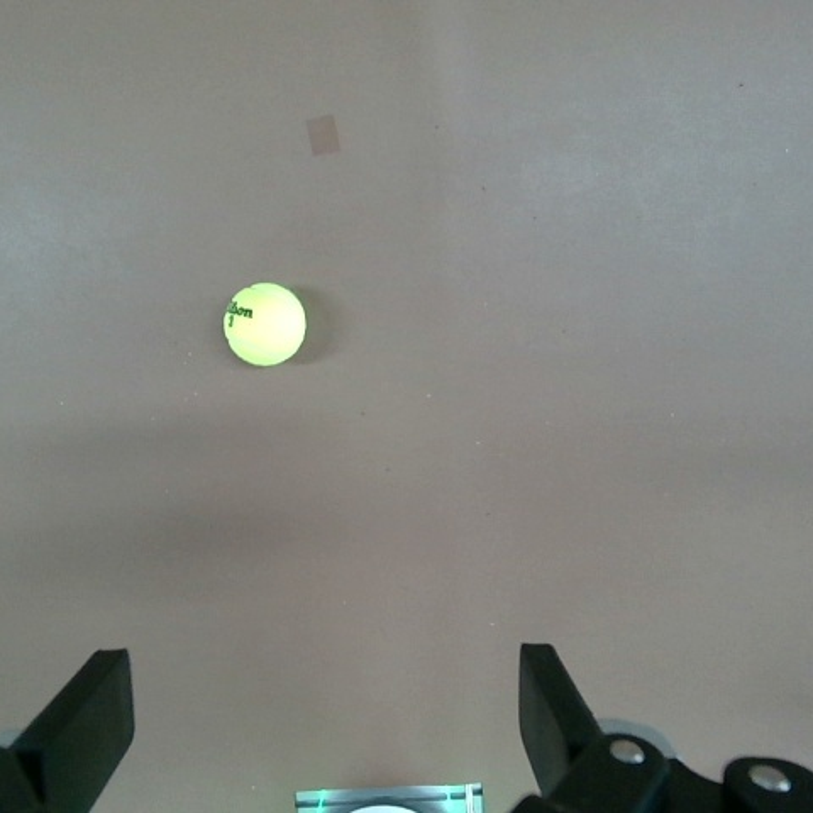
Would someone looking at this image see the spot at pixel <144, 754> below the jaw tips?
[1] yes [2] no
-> [1]
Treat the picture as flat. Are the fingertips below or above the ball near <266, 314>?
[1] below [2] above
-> [1]
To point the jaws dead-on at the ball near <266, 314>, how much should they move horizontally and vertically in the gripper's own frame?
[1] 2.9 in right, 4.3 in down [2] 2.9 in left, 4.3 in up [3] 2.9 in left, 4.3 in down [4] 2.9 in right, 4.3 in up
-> [2]
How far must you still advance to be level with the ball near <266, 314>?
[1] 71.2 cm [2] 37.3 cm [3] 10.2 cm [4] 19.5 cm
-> [2]
